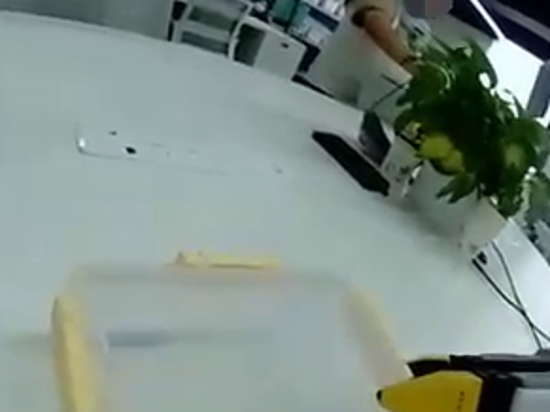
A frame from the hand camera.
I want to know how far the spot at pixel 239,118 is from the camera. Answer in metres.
Approx. 0.627m.
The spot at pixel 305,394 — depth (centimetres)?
Approx. 22.7cm.
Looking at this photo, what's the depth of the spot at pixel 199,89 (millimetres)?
Approx. 662mm.
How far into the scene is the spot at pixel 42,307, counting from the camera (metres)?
Approx. 0.194m.
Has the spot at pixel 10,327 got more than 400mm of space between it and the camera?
No.
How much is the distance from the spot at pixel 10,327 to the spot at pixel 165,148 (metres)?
Approx. 0.282m.
